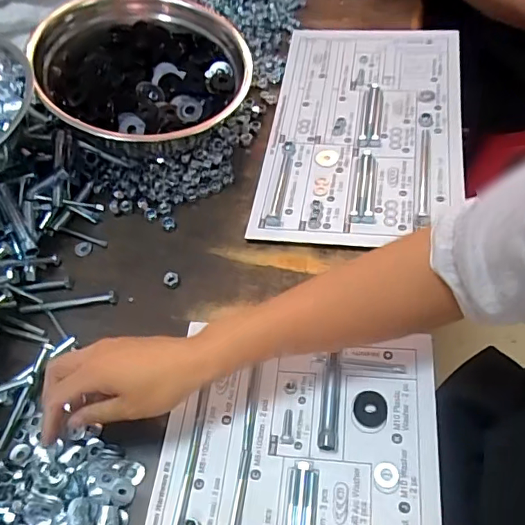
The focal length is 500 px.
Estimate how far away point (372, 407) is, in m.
0.449
